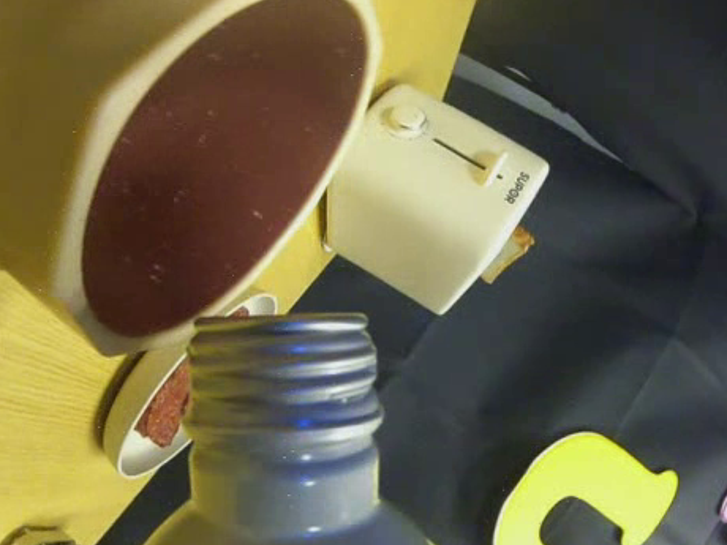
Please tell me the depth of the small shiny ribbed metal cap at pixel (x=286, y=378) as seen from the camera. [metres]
0.075 m

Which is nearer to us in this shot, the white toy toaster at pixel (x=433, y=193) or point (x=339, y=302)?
The white toy toaster at pixel (x=433, y=193)

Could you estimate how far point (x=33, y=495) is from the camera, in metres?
0.274 m

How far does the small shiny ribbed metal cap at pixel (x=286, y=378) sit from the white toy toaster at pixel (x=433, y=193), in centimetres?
35.0 cm

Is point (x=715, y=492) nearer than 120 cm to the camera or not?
Yes

